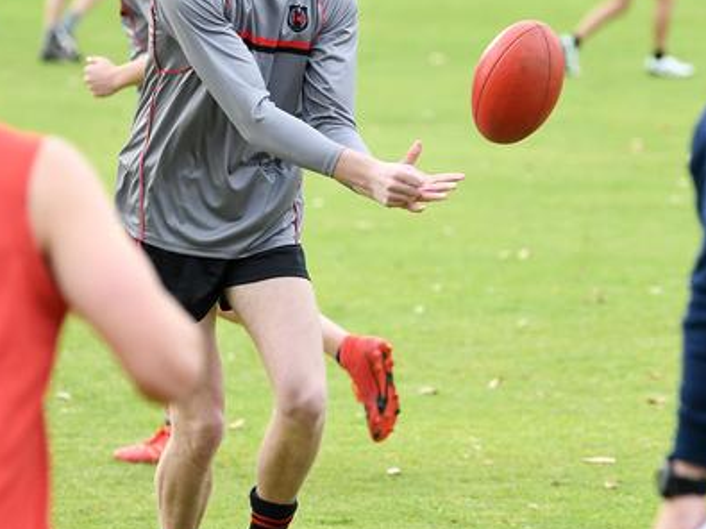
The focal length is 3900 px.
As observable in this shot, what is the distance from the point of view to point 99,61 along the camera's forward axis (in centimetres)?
1348

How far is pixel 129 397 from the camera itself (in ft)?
55.6

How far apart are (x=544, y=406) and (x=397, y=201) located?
6.08 metres

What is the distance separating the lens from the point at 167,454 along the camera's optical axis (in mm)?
11749

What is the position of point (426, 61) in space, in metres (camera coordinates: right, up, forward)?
(0.77, 2.12, 40.81)

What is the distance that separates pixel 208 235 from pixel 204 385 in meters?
0.45

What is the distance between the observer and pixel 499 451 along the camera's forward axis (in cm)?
1538

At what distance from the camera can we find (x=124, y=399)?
667 inches

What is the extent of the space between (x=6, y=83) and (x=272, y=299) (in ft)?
82.4

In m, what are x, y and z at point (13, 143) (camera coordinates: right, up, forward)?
(-0.53, 0.19, 6.07)

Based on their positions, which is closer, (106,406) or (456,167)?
(106,406)

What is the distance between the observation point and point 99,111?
108 ft

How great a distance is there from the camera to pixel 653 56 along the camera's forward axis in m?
39.2

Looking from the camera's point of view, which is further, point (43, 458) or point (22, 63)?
point (22, 63)

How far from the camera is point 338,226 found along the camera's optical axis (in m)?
24.8

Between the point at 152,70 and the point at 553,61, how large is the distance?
2.49 meters

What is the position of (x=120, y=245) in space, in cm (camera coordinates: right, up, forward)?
(-36, 3, 598)

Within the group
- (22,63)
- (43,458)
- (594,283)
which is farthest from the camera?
(22,63)

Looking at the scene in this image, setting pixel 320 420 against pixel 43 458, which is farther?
pixel 320 420

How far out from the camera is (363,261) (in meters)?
22.6

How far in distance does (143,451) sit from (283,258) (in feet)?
11.7

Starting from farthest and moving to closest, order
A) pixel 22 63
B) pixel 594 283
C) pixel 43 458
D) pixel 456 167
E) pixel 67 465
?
pixel 22 63 → pixel 456 167 → pixel 594 283 → pixel 67 465 → pixel 43 458

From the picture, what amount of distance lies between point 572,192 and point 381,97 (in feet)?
28.6
